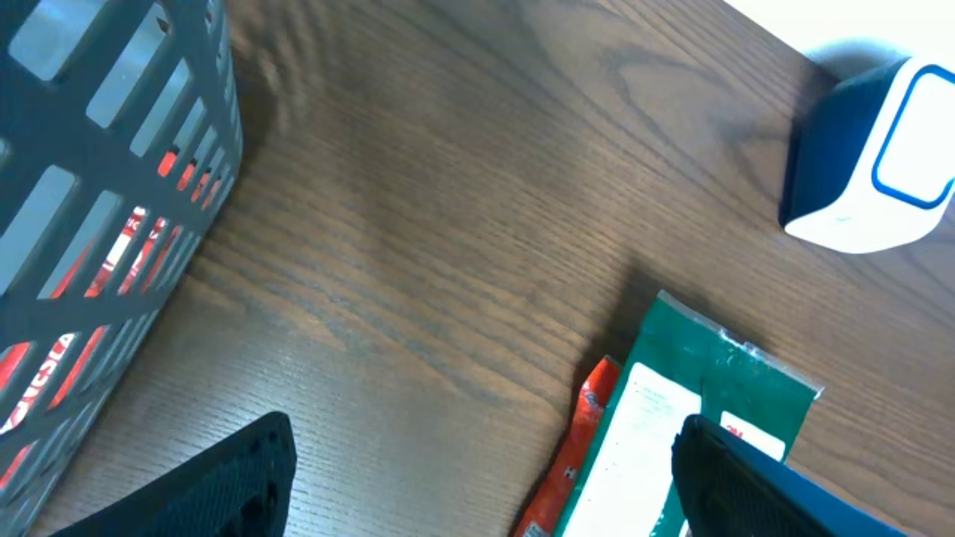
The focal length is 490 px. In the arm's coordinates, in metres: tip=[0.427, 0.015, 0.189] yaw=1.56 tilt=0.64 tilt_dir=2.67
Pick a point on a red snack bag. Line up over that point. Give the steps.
Red snack bag: at (542, 515)
Going straight down, the gripper lands at: (371, 359)
Error right in the image ~ 0.099 m
Error up in the image ~ -0.090 m
Image right, in the arm's axes = (cos(yaw), sin(yaw)) = (cos(1.56), sin(1.56)) = (0.011, 1.000)
Image up, in the arm's axes = (-sin(yaw), cos(yaw)) = (-1.000, 0.011)
Move = error right * image right + error up * image up = 0.099 * (0.011, 1.000) + (-0.090) * (-1.000, 0.011) = (0.091, 0.098) m
Target = tip + move = (0.427, 0.015) + (0.091, 0.098) = (0.518, 0.113) m
Distance to move = sqrt(0.091**2 + 0.098**2) = 0.134 m
Already lined up (within 0.02 m)? 0.134 >= 0.02, so no
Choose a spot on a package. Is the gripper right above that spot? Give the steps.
Package: at (694, 372)
Going straight down, the gripper lands at: (371, 359)
Error right in the image ~ 0.185 m
Error up in the image ~ -0.005 m
Image right, in the arm's axes = (cos(yaw), sin(yaw)) = (cos(1.56), sin(1.56)) = (0.011, 1.000)
Image up, in the arm's axes = (-sin(yaw), cos(yaw)) = (-1.000, 0.011)
Move = error right * image right + error up * image up = 0.185 * (0.011, 1.000) + (-0.005) * (-1.000, 0.011) = (0.007, 0.185) m
Target = tip + move = (0.427, 0.015) + (0.007, 0.185) = (0.434, 0.200) m
Distance to move = sqrt(0.007**2 + 0.185**2) = 0.185 m
Lined up (within 0.02 m)? 0.185 >= 0.02, so no
